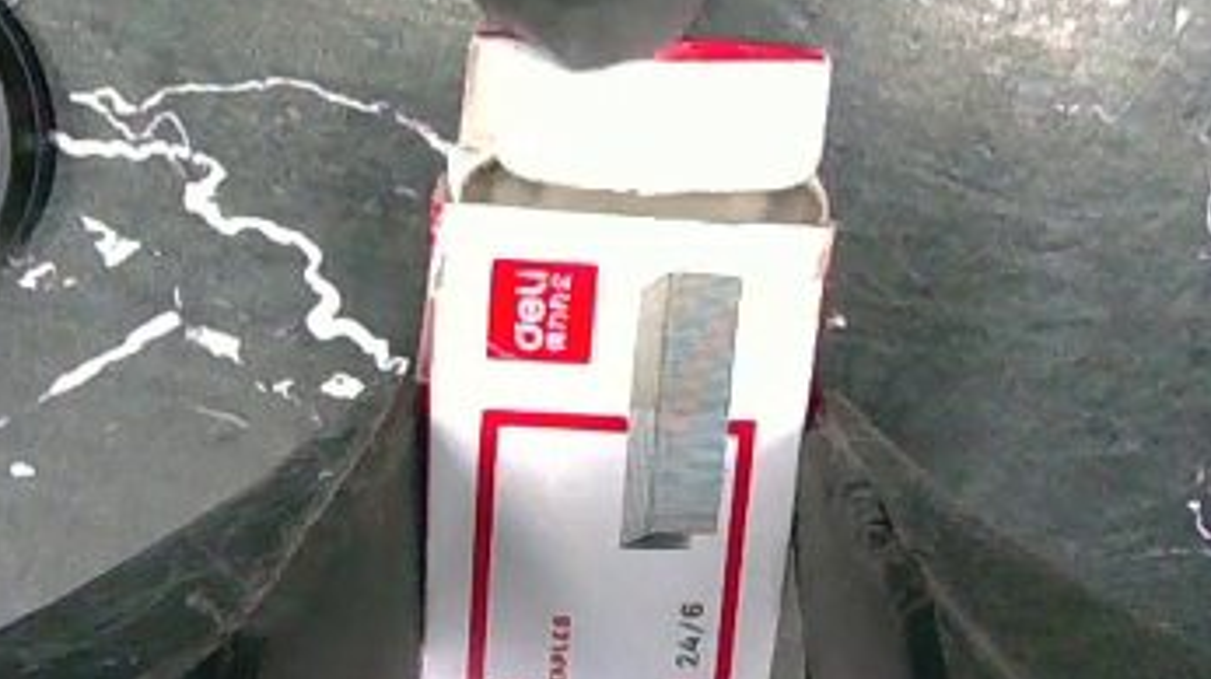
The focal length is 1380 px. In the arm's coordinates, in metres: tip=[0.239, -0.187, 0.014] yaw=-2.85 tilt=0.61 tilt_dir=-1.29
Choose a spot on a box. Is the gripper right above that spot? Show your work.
Box: pixel (635, 229)
Where the gripper would land: (611, 428)
Offset right in the image: about 0.003 m
Offset up in the image: about 0.026 m
Image right, in the arm's axes = (cos(yaw), sin(yaw)) = (cos(-2.85), sin(-2.85)) = (-0.958, -0.287)
Image up, in the arm's axes = (-sin(yaw), cos(yaw)) = (0.287, -0.958)
Move = offset right * image right + offset up * image up = 0.003 * (-0.958, -0.287) + 0.026 * (0.287, -0.958) = (0.005, -0.026) m
Target = tip + move = (0.239, -0.187) + (0.005, -0.026) = (0.244, -0.213) m
Length of the move = sqrt(0.005^2 + (-0.026)^2) = 0.026 m
Lined up (within 0.02 m)? 0.026 >= 0.02, so no
